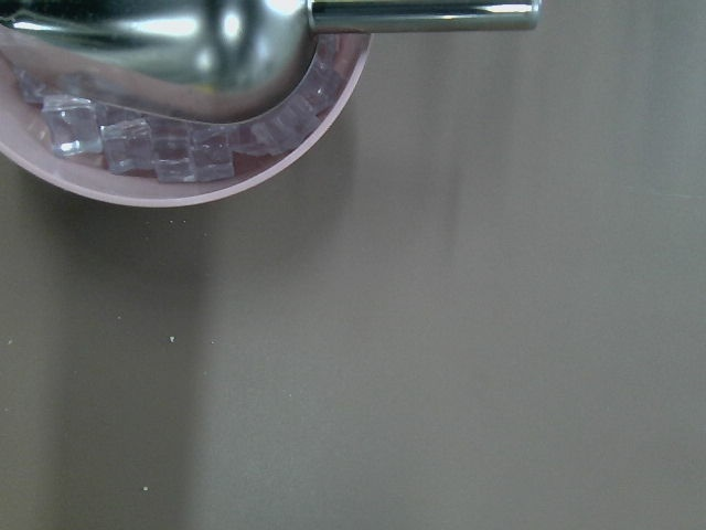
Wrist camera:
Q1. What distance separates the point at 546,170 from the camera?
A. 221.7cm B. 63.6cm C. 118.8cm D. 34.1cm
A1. D

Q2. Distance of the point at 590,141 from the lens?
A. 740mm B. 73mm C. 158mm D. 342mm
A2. D

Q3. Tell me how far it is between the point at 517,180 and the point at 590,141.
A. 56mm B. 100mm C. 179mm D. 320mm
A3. A

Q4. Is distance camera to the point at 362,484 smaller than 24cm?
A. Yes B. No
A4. B

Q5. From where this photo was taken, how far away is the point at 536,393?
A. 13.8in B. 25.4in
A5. A

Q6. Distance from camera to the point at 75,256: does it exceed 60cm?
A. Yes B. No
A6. B

